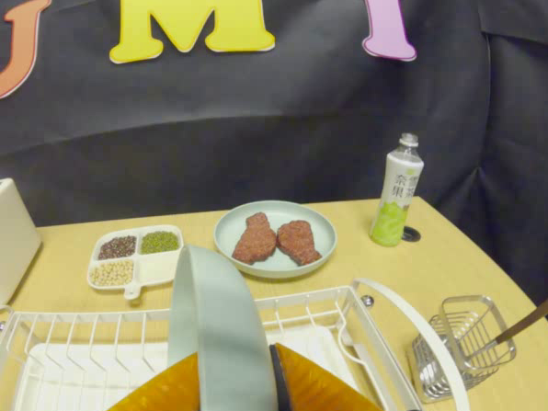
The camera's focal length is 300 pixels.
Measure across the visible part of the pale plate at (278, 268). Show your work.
Physical size ≈ 20.0 cm
Edges: (214, 239), (336, 239)
Size in pixels = 336 - 214 = 122 px
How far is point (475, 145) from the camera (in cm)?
67.7
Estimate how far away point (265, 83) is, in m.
0.552
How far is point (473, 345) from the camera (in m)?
0.263
